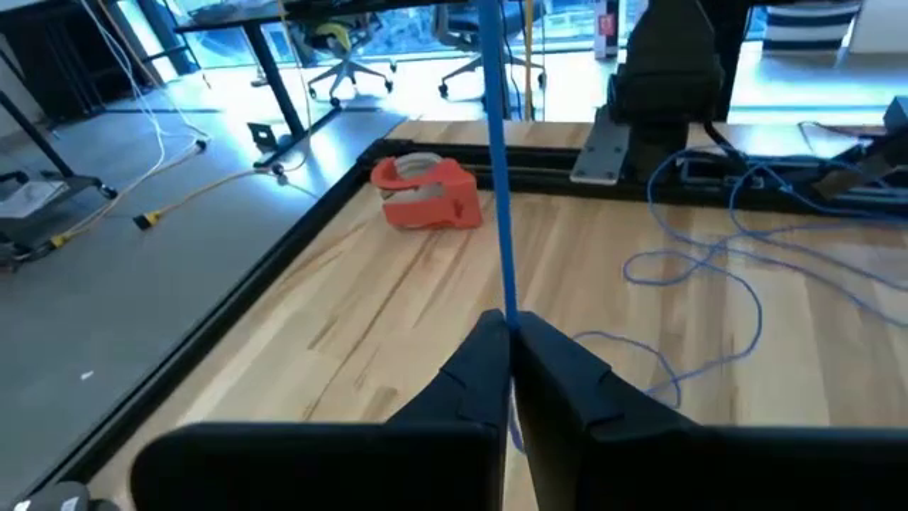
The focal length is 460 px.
[request] the red tape dispenser, width
Give it in m.
[reply] 0.111 m.
[request] Camera distance of the red tape dispenser? Give it in m.
[reply] 0.487 m.
